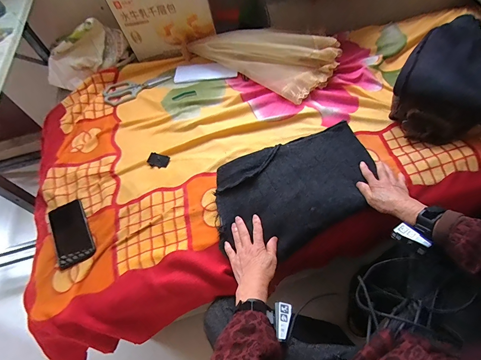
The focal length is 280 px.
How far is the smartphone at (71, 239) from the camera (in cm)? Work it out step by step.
Edge pixels: (61, 205), (79, 263)
Physical size across the line of sight ≈ 14.3 cm
Size in the image = √((79 − 61)² + (263 − 205)²) = 61 px
Distance from the camera = focal length × physical size / size in the image = 280 × 14.3 / 61 = 65.6 cm
